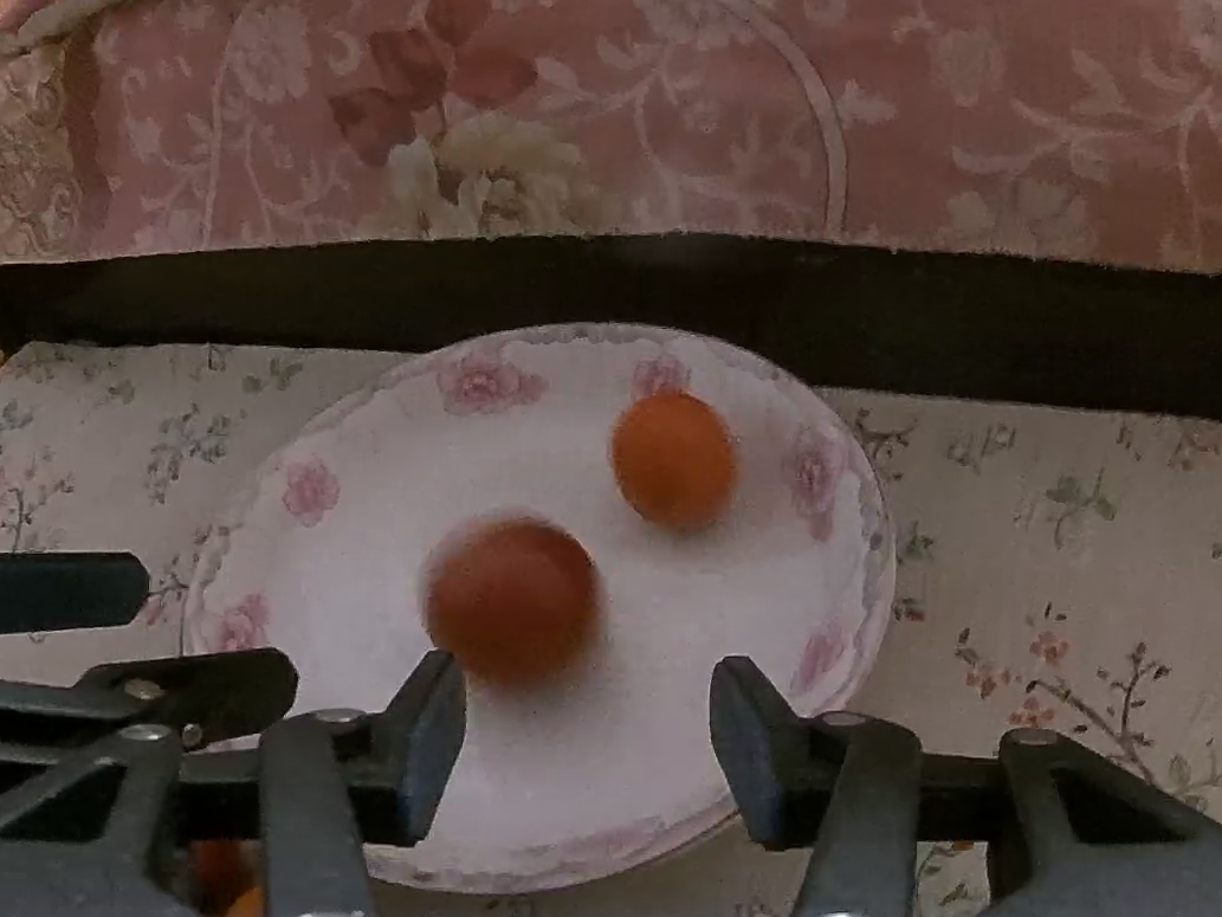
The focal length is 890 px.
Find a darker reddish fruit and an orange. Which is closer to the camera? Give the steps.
Darker reddish fruit: pixel (512, 602), depth ≈ 20.4 cm
Orange: pixel (674, 460), depth ≈ 23.2 cm
Comparison: 20.4 < 23.2
Answer: darker reddish fruit
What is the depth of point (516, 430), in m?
0.28
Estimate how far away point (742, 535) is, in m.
0.23
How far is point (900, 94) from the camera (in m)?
0.22
